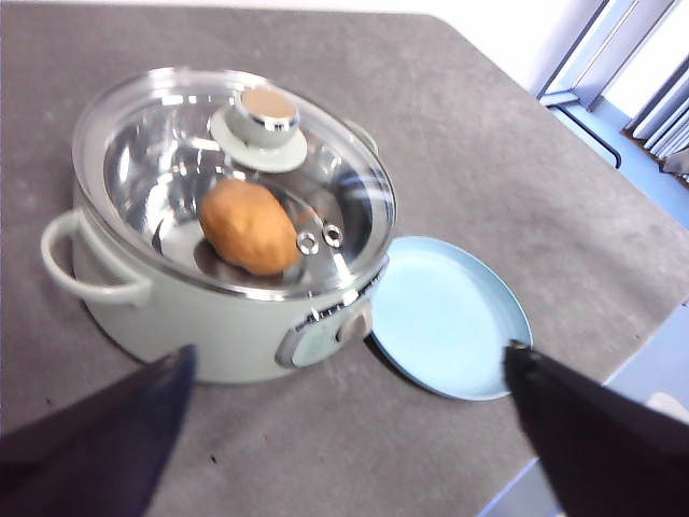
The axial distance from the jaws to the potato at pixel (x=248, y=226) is 257 mm.
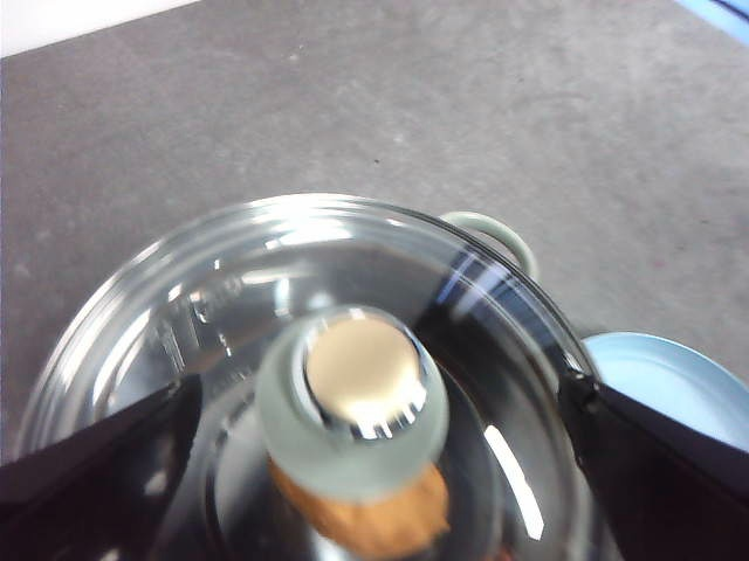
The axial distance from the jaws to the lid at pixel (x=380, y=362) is 46 mm.
